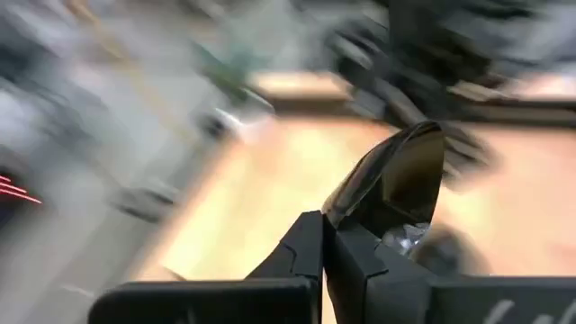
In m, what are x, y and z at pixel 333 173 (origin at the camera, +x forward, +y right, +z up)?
(0.578, 0.085, -0.017)

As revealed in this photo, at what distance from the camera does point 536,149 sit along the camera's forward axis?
0.514 meters

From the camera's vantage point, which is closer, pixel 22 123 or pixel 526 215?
pixel 526 215

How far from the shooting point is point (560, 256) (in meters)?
0.388

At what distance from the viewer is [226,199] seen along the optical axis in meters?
0.592

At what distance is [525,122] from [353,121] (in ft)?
1.077

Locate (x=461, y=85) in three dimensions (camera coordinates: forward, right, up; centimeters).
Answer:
(25.9, 15.3, 7.1)

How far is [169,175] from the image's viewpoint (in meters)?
2.012

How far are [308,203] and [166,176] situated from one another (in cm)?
172.4

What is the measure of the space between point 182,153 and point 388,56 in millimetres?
2088

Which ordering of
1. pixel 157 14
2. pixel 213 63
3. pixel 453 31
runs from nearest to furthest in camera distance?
pixel 453 31, pixel 213 63, pixel 157 14

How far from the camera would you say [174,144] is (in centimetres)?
226.7

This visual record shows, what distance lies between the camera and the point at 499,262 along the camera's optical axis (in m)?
0.399

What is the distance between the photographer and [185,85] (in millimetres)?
2927

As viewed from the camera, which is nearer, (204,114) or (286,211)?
(286,211)

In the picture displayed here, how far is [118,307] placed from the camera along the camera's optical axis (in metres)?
0.036

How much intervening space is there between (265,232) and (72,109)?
11.568 ft
